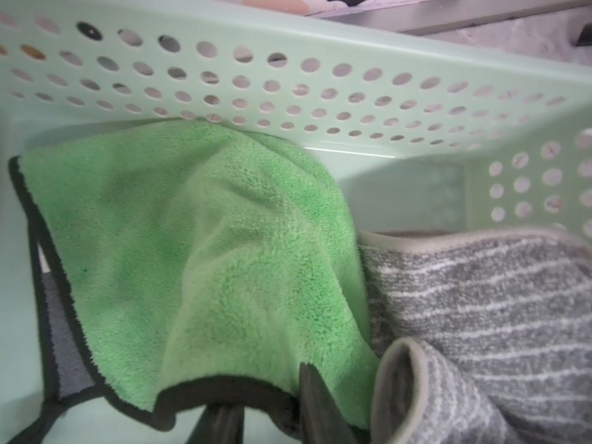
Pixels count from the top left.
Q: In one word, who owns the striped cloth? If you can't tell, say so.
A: Unknown
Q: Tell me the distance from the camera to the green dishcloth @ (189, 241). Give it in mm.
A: 129 mm.
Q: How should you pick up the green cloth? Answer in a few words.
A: Pinch a fold and lift gently
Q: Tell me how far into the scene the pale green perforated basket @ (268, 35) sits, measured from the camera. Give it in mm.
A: 102 mm.
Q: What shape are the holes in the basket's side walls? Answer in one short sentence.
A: The holes are round.
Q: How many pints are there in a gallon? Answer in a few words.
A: Eight pints
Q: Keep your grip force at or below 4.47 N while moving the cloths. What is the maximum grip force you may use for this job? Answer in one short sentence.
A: The maximum grip force is 4.47 N.
